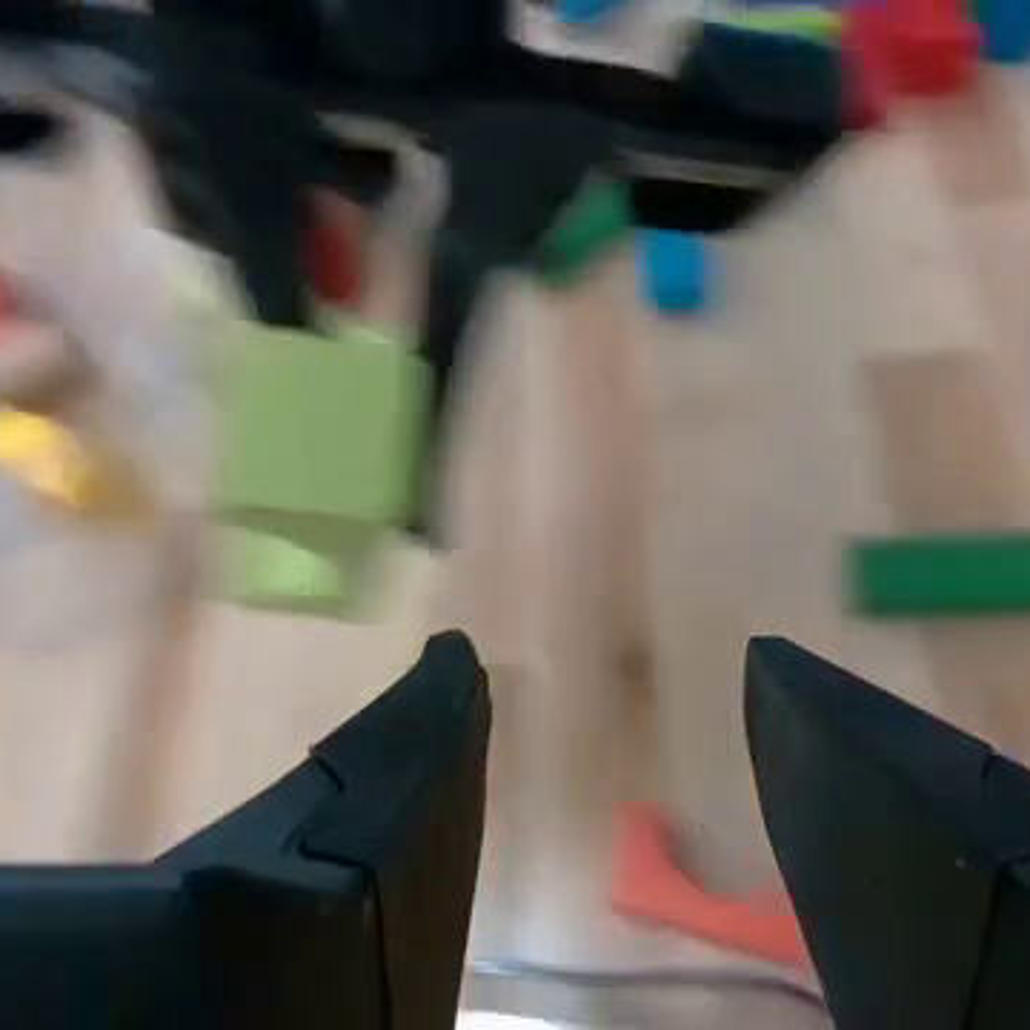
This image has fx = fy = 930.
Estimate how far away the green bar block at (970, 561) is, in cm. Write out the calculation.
Actual span: about 2.7 cm
Opposite edges: (969, 533), (972, 613)
Apparent span = sqrt((972 - 969)^2 + (613 - 533)^2) = 80 px
Distance from the camera = focal length * actual span / apparent span = 930 * 2.7 / 80 = 31.4 cm
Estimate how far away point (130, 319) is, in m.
0.463
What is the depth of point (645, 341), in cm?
38.9
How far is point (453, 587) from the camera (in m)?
0.350
